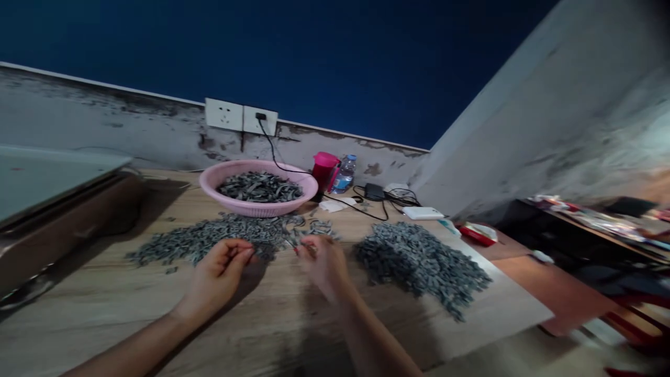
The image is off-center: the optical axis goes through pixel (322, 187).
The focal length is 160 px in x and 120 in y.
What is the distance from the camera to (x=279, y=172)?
56.8 cm

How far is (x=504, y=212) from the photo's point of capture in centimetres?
157.4

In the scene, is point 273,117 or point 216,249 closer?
point 216,249

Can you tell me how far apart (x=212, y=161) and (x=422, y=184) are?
31.84 inches

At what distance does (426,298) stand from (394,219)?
28.4 centimetres

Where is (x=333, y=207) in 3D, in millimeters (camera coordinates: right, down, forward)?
(36, 86, 528)

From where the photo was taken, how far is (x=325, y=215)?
1.607 feet

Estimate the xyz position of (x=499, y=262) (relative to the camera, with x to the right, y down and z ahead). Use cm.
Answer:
(88.4, 49.6, 82.1)

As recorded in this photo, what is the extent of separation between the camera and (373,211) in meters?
0.581

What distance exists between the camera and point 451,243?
51.3cm

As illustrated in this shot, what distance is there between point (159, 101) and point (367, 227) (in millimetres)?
680

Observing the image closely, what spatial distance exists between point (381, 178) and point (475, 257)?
46.0 cm

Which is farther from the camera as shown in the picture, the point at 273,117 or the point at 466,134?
the point at 466,134

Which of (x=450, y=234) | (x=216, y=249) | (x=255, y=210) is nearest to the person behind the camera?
(x=216, y=249)

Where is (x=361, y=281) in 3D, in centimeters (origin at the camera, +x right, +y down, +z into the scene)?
(7.7, 24.8, 32.6)

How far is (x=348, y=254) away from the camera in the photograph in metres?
0.380

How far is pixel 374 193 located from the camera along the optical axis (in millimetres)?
653

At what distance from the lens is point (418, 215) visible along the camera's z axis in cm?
58.6

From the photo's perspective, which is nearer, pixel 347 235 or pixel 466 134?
pixel 347 235

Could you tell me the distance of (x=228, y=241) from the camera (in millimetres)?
238

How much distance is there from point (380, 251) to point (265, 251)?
256mm

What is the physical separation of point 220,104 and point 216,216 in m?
0.373

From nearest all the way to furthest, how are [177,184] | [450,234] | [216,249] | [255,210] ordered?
1. [216,249]
2. [255,210]
3. [177,184]
4. [450,234]
